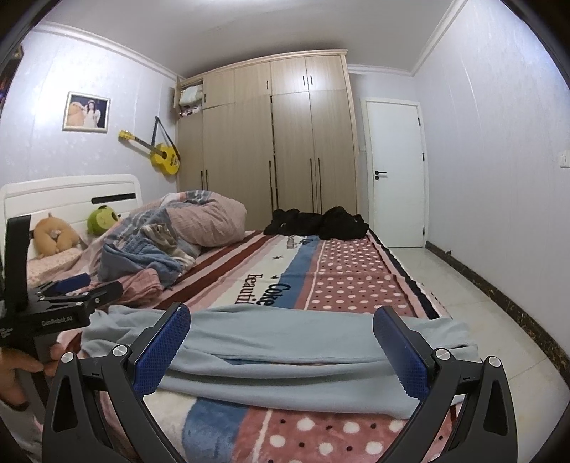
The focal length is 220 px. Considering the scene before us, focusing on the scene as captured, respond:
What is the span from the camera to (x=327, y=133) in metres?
2.020

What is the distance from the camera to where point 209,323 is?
444mm

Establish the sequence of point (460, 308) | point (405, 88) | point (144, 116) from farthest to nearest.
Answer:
point (405, 88) → point (144, 116) → point (460, 308)

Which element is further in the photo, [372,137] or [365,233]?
[372,137]

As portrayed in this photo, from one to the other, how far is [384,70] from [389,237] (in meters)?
2.391

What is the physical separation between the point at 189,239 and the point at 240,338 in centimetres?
72.1

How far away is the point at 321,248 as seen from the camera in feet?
3.320

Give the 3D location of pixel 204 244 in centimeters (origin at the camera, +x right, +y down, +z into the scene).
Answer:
(-38.4, 0.9, 108.6)

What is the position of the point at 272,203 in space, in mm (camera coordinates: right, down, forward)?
(-76, -417, 2317)

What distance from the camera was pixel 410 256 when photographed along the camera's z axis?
2.343 m

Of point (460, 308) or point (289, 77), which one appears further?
point (289, 77)

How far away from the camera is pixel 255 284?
67.3 cm

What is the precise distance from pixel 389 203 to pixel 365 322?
8.564ft

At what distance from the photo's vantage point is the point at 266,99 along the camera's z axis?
204.4cm

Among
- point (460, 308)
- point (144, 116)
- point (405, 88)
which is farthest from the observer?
point (405, 88)

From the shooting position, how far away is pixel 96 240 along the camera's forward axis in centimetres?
74.3

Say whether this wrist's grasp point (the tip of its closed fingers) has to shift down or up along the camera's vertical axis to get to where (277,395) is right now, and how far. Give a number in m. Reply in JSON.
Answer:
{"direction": "down", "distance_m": 0.174}

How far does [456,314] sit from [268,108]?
8.393 ft

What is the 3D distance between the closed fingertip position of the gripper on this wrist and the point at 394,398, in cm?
24.7

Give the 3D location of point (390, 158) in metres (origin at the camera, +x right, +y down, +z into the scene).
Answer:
(1.435, -1.091, 2.429)

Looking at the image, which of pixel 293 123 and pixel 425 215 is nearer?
pixel 293 123

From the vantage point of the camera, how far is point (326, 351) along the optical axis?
0.336 m

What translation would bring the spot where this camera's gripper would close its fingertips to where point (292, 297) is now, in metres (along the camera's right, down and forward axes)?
(0.033, 0.106, 0.434)

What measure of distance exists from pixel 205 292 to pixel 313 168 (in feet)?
6.098

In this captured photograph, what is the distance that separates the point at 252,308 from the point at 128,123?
2296mm

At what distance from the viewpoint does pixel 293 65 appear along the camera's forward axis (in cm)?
187.7

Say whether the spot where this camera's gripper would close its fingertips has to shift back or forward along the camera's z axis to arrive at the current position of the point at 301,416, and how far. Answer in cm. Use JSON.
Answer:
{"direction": "forward", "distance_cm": 9.0}
